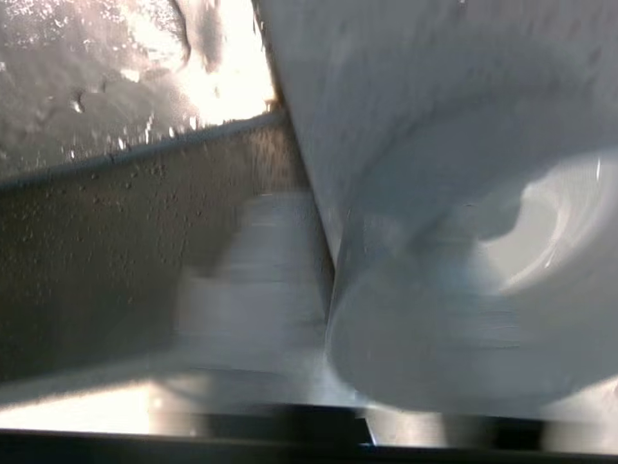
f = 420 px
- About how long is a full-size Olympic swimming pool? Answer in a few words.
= 50 metres long
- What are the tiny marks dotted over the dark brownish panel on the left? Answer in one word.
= Droplets
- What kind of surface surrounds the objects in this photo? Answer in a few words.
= Shiny, wet metal, like a sink
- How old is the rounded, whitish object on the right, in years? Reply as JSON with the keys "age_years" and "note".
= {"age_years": null, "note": "The photo can't show how old it is."}
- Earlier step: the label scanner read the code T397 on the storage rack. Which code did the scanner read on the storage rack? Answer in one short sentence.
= The scanner read the code T397.
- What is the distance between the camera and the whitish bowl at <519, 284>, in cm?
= 16.6
